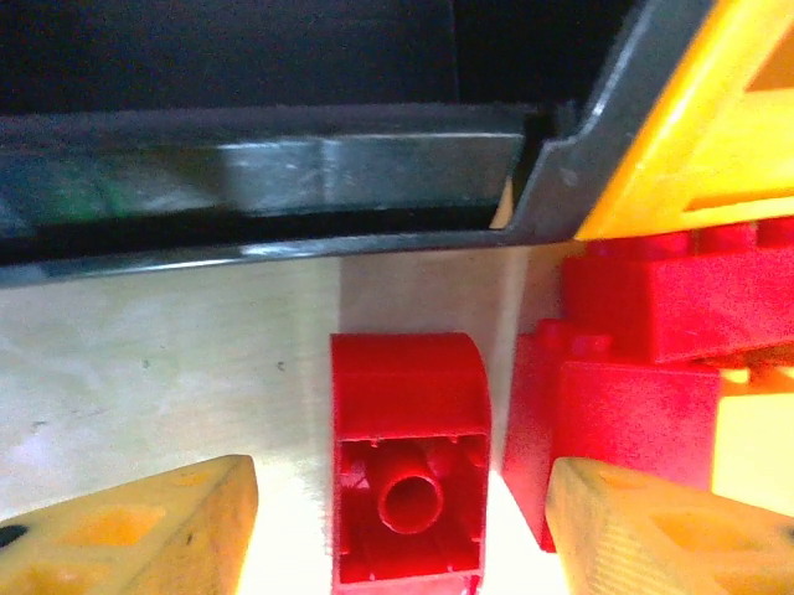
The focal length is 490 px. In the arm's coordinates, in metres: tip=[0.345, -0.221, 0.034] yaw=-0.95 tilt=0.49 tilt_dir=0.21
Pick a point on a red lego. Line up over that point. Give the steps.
Red lego: pixel (410, 460)
Spot straight below the gripper: (402, 449)
Error right in the image ≈ 0.002 m
Error up in the image ≈ -0.004 m
Image right, in the arm's axes = (cos(yaw), sin(yaw)) = (cos(-0.95), sin(-0.95)) = (0.582, -0.813)
Image up, in the arm's axes = (-sin(yaw), cos(yaw)) = (0.813, 0.582)
Move = error right × image right + error up × image up = 0.002 × (0.582, -0.813) + (-0.004) × (0.813, 0.582) = (-0.002, -0.004) m
Target = tip + move = (0.345, -0.221) + (-0.002, -0.004) = (0.343, -0.225) m
Length of the move = √((-0.002)² + (-0.004)²) = 0.004 m
Already lined up (within 0.02 m)? 0.004 < 0.02, so yes
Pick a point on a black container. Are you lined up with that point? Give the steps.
Black container: pixel (312, 174)
Spot straight below the gripper: (402, 449)
Error right in the image ≈ -0.017 m
Error up in the image ≈ 0.048 m
Image right, in the arm's axes = (cos(yaw), sin(yaw)) = (cos(-0.95), sin(-0.95)) = (0.582, -0.813)
Image up, in the arm's axes = (-sin(yaw), cos(yaw)) = (0.813, 0.582)
Move = error right × image right + error up × image up = -0.017 × (0.582, -0.813) + 0.048 × (0.813, 0.582) = (0.029, 0.042) m
Target = tip + move = (0.345, -0.221) + (0.029, 0.042) = (0.374, -0.179) m
Length of the move = √(0.029² + 0.042²) = 0.051 m
Lined up (within 0.02 m)? 0.051 ≥ 0.02, so no
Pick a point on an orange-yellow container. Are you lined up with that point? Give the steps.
Orange-yellow container: pixel (707, 138)
Spot straight below the gripper: (402, 449)
Error right in the image ≈ 0.039 m
Error up in the image ≈ 0.054 m
Image right, in the arm's axes = (cos(yaw), sin(yaw)) = (cos(-0.95), sin(-0.95)) = (0.582, -0.813)
Image up, in the arm's axes = (-sin(yaw), cos(yaw)) = (0.813, 0.582)
Move = error right × image right + error up × image up = 0.039 × (0.582, -0.813) + 0.054 × (0.813, 0.582) = (0.067, 0.000) m
Target = tip + move = (0.345, -0.221) + (0.067, 0.000) = (0.412, -0.221) m
Length of the move = √(0.067² + 0.000²) = 0.067 m
Lined up (within 0.02 m)? 0.067 ≥ 0.02, so no
